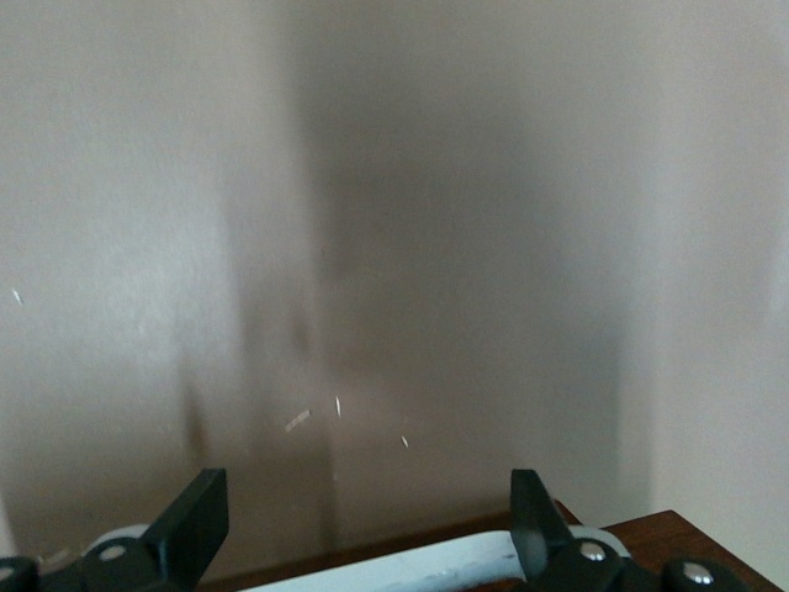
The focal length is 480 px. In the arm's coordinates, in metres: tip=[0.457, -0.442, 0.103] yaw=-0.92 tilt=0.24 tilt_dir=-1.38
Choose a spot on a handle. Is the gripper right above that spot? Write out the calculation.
Handle: at (407, 570)
Going straight down, the gripper lands at: (337, 375)
Error right in the image ≈ 0.011 m
Error up in the image ≈ -0.028 m
Image right, in the arm's axes = (cos(yaw), sin(yaw)) = (cos(-0.92), sin(-0.92)) = (0.606, -0.796)
Image up, in the arm's axes = (-sin(yaw), cos(yaw)) = (0.796, 0.606)
Move = error right · image right + error up · image up = 0.011 · (0.606, -0.796) + (-0.028) · (0.796, 0.606) = (-0.016, -0.026) m
Target = tip + move = (0.457, -0.442) + (-0.016, -0.026) = (0.441, -0.468) m
Length of the move = √((-0.016)² + (-0.026)²) = 0.031 m
Lined up (within 0.02 m)? 0.031 ≥ 0.02, so no
